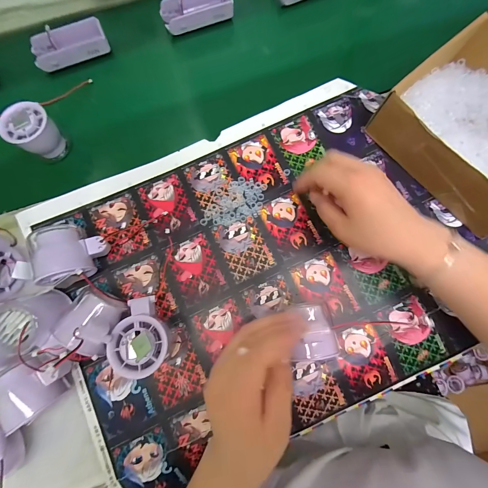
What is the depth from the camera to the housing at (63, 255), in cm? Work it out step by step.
Opposite edges: (28, 246), (110, 246)
True size across the view ≈ 9.6 cm
Size in pixels = 110 - 28 = 82 px
Focal length ≈ 260 px
Distance from the camera = focal length · true size / size in pixels = 260 · 9.6 / 82 = 30.4 cm
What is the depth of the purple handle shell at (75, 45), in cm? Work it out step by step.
Opposite edges: (33, 55), (104, 31)
True size across the view ≈ 11.4 cm
Size in pixels = √((104 - 33)² + (55 - 31)²) = 75 px
Distance from the camera = focal length · true size / size in pixels = 260 · 11.4 / 75 = 39.5 cm
